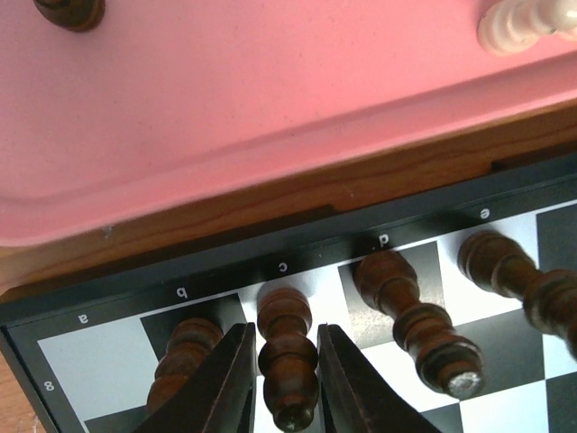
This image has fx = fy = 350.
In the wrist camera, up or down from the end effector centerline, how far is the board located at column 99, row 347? down 1.2 cm
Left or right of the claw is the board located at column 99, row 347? left
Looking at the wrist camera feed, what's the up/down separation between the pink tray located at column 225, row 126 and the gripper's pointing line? up 5.1 cm
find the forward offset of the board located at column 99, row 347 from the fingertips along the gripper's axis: 1.1 cm
